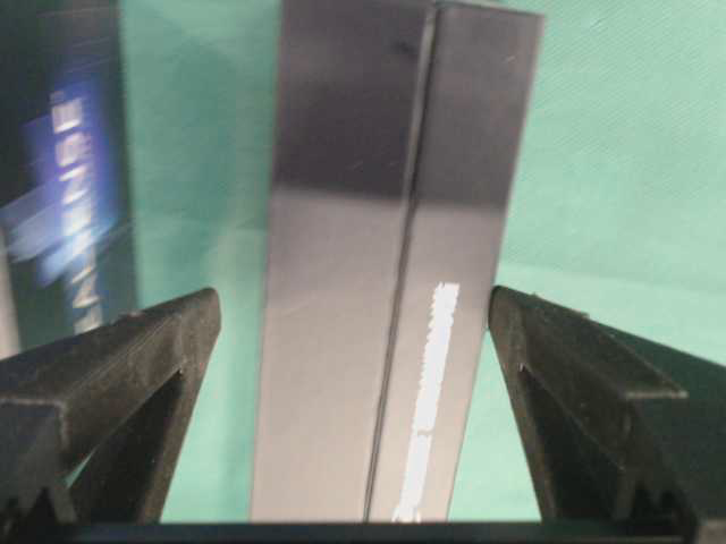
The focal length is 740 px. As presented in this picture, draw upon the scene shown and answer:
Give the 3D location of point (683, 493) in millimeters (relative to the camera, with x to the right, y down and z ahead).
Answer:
(35, 22, 78)

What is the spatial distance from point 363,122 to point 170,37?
11.5 cm

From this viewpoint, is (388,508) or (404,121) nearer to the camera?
(404,121)

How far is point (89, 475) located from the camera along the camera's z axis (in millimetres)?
121

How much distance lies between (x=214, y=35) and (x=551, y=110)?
11.1 cm

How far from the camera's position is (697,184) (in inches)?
9.53

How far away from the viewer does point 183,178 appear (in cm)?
25.5

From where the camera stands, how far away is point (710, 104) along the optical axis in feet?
0.763

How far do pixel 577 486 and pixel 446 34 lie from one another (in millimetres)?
87

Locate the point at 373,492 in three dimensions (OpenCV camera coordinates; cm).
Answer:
(0.4, 5.3, 18.9)

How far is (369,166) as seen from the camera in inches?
6.12

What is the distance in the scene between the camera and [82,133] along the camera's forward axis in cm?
21.3

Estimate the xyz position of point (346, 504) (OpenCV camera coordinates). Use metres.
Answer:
(-0.003, 0.057, 0.191)

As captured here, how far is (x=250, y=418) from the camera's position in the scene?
0.957 feet

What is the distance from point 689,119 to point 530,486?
0.149 m

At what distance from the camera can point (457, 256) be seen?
0.532ft

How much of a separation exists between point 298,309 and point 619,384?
0.296 feet

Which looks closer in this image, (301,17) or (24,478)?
(24,478)

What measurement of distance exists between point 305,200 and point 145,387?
0.060m

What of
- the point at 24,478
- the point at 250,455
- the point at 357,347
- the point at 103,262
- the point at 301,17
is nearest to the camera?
the point at 24,478

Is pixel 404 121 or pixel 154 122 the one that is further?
pixel 154 122

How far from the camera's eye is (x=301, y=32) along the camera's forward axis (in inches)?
5.74

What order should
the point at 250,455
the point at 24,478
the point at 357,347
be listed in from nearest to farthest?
1. the point at 24,478
2. the point at 357,347
3. the point at 250,455
